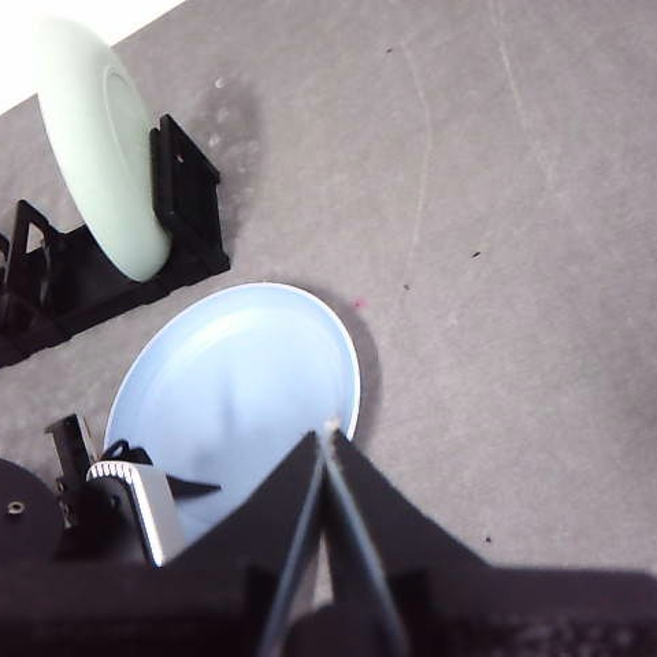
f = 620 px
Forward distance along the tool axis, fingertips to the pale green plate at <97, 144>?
around 11.6in
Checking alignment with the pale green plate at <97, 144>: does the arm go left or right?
left
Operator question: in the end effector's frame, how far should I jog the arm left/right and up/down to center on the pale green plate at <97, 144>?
5.7in left / 1.5in up
